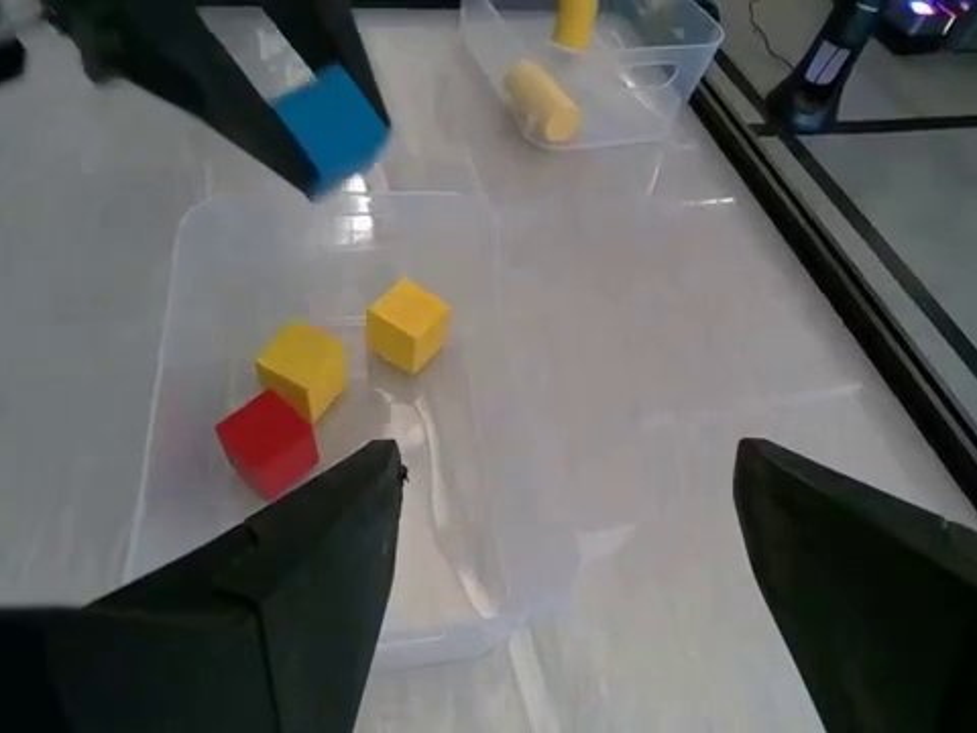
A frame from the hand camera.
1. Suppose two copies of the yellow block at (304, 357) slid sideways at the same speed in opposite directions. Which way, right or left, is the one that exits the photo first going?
left
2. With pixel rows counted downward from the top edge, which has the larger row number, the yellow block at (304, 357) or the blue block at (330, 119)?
the yellow block
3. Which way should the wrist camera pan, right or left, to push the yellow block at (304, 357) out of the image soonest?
right
